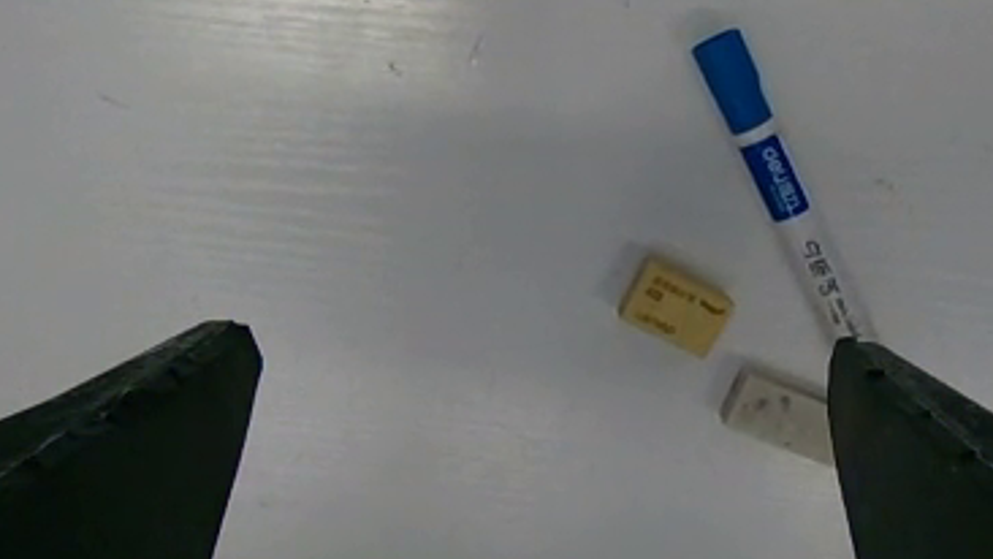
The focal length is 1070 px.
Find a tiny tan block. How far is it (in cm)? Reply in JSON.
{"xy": [671, 305], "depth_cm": 35.2}
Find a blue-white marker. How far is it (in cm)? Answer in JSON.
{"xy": [725, 61], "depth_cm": 33.8}
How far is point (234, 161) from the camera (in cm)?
34.3
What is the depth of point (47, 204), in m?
0.341
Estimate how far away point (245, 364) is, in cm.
15.2
